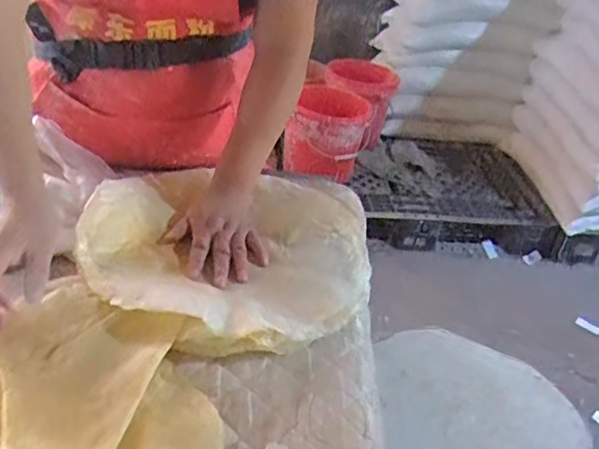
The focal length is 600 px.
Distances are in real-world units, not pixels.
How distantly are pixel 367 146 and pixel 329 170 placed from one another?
8.25 inches

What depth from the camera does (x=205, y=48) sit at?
0.809 metres

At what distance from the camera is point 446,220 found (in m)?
2.039

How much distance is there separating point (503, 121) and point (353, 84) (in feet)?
2.994

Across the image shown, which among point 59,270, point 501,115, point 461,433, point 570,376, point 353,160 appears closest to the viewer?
point 59,270

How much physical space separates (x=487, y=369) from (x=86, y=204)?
2.429 ft

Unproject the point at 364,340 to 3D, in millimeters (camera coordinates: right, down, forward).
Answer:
(76, 135, 702)

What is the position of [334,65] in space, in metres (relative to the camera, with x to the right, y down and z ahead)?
(0.121, -0.549, 2.078)

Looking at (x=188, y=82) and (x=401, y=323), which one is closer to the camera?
(x=188, y=82)

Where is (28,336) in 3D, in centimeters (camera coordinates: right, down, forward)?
(-27.3, 11.3, 60.7)

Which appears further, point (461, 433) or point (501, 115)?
point (501, 115)

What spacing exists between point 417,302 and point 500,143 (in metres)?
0.896

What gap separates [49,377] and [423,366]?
0.656m

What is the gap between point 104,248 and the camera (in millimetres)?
713

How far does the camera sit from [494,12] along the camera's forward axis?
6.539 feet

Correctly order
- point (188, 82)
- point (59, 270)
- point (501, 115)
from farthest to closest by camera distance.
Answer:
point (501, 115), point (188, 82), point (59, 270)

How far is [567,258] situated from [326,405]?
1.837 meters

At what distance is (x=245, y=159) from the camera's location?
34.30 inches

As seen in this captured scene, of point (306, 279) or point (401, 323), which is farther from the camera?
point (401, 323)

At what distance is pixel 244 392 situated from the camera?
1.992 feet

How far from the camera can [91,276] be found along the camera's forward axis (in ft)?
2.205

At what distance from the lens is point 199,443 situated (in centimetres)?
54.3

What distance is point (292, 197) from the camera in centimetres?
85.2
